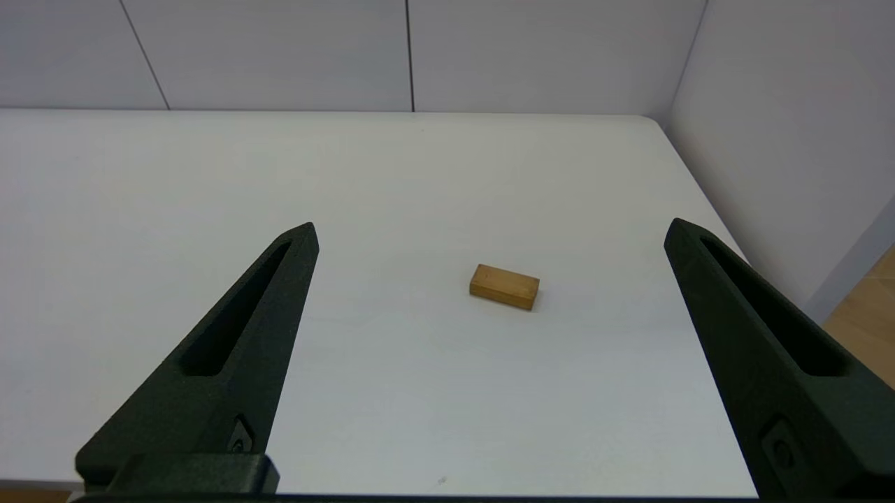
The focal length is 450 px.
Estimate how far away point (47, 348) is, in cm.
35.3
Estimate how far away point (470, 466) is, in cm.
27.8
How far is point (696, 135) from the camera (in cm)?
57.8
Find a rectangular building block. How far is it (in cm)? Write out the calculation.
Position in the image: (507, 287)
Edge pixels: (472, 278), (535, 294)
Size in pixels = sqrt((535 - 472)^2 + (294 - 278)^2) = 65 px
Real size ≈ 5.4 cm
Distance from the camera = focal length * real size / size in pixels = 450 * 5.4 / 65 = 37.4 cm
